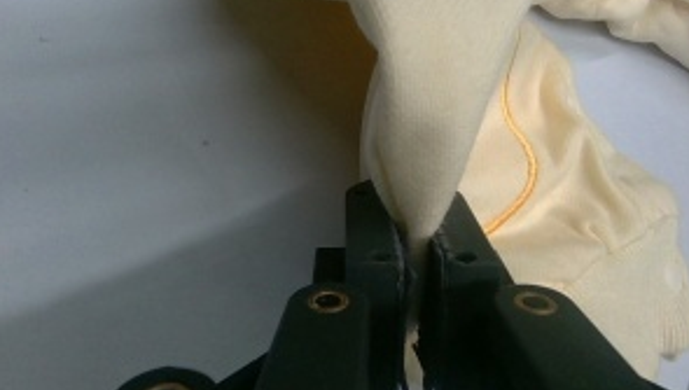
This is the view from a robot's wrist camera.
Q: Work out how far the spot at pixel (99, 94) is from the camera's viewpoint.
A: Approx. 10.1 cm
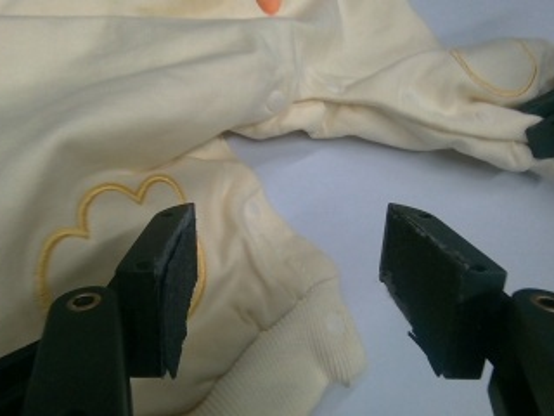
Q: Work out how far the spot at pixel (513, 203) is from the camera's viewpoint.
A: Approx. 22.9 cm
